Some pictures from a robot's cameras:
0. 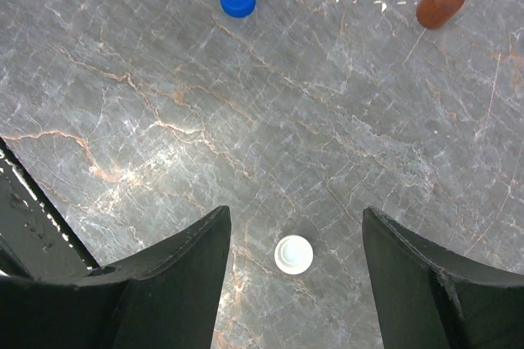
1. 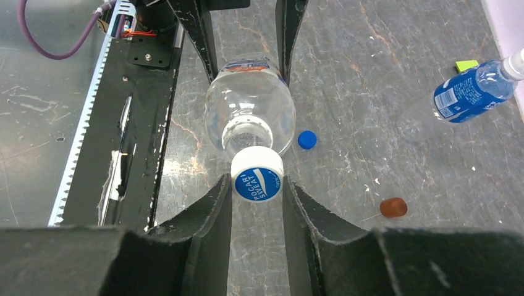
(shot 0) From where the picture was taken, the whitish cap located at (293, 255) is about 0.266 m away.
